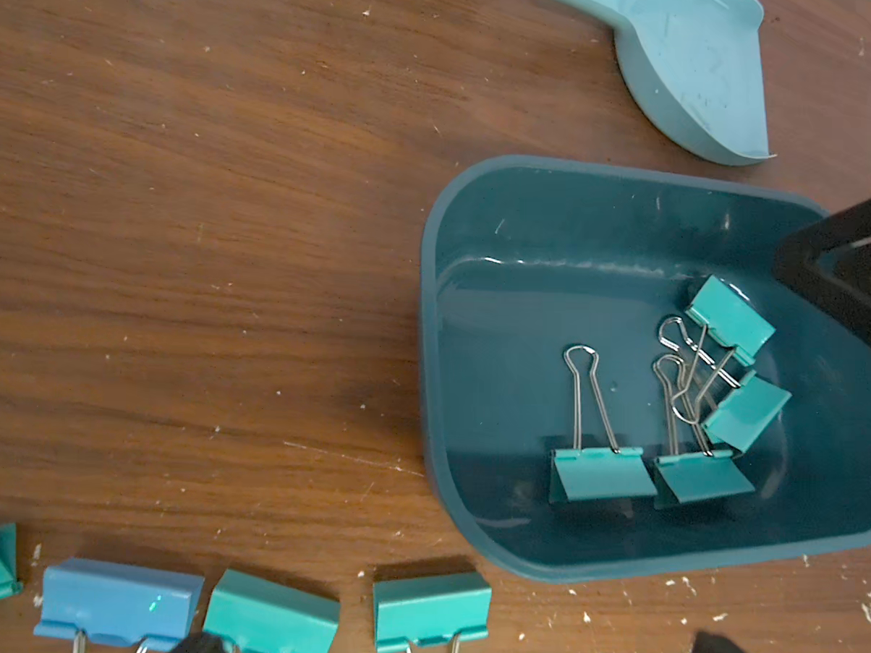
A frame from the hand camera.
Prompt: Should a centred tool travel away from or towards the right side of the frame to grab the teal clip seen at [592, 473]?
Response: towards

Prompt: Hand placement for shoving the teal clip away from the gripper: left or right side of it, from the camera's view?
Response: left

